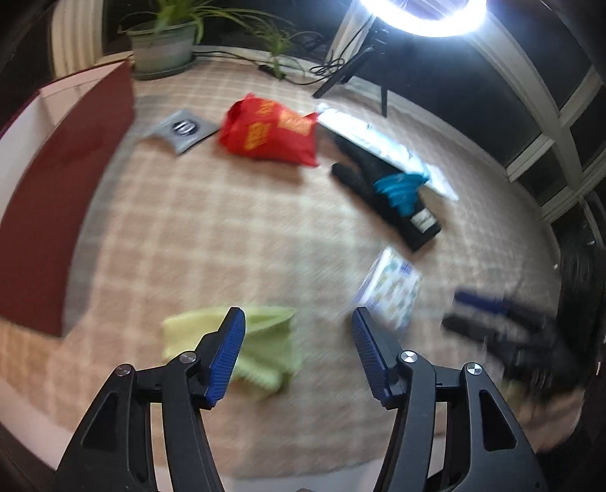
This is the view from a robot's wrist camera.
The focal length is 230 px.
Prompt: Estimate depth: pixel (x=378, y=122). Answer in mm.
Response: Approx. 417 millimeters

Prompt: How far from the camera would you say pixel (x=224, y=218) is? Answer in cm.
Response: Approx. 21.7 centimeters

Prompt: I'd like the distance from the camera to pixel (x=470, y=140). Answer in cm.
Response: Approx. 59.0 centimeters

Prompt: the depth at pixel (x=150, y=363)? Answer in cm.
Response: Approx. 14.1 centimeters

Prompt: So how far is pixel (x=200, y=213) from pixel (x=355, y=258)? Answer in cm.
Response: Approx. 16.3 centimeters

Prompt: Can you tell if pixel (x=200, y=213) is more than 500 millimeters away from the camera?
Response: No

